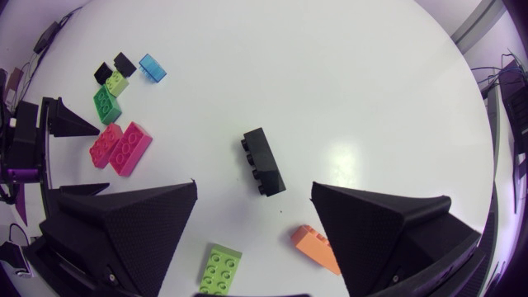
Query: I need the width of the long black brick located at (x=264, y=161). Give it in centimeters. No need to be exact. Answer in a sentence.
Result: To grasp the long black brick located at (x=264, y=161), the gripper must open about 2 cm.
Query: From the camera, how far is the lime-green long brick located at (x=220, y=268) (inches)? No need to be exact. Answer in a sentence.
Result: The lime-green long brick located at (x=220, y=268) has a depth from the camera of 6 in.
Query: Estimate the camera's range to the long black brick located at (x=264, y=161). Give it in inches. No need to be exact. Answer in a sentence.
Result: Measured from the camera, the long black brick located at (x=264, y=161) is 7 in away.
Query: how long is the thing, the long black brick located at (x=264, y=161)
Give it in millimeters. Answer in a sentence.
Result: A ruler laid along the long black brick located at (x=264, y=161) would read about 62 mm.
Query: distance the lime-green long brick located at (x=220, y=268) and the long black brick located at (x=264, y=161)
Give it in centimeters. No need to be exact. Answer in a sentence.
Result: Measured point to point, the lime-green long brick located at (x=220, y=268) and the long black brick located at (x=264, y=161) are 12 cm apart.
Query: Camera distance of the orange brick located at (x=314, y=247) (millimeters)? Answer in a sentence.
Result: From where the picture was taken, the orange brick located at (x=314, y=247) is about 149 mm away.
